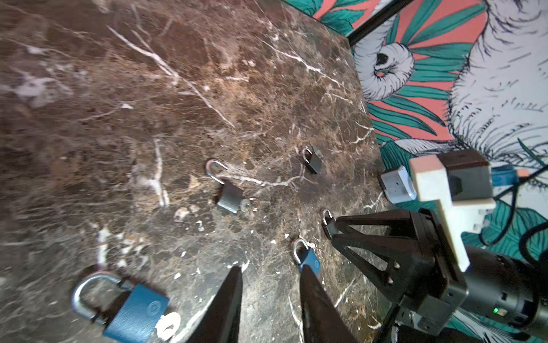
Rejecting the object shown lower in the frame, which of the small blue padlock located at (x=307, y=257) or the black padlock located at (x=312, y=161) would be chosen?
the black padlock
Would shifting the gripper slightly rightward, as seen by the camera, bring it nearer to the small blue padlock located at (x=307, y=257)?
yes
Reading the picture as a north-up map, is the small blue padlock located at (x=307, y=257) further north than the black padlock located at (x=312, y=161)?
no
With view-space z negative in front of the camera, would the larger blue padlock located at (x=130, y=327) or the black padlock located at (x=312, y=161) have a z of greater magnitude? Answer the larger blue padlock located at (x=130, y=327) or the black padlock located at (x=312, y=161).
the black padlock
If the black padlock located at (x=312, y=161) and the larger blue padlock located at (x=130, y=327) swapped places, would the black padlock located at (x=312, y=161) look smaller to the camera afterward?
no
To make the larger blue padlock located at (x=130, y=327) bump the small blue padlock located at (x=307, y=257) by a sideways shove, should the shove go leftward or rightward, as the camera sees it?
rightward
